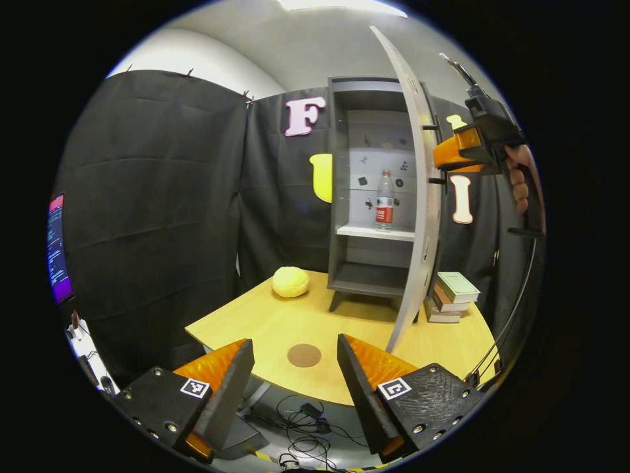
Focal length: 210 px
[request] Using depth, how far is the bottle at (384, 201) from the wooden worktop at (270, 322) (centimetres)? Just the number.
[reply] 66.2
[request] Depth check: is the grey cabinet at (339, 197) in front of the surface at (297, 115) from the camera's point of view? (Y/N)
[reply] Y
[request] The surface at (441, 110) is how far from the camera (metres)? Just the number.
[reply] 0.827
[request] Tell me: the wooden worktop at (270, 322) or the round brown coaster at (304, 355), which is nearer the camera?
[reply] round brown coaster
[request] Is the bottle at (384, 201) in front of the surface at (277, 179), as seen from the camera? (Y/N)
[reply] Y
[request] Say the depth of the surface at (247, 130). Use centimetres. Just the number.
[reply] 123.8
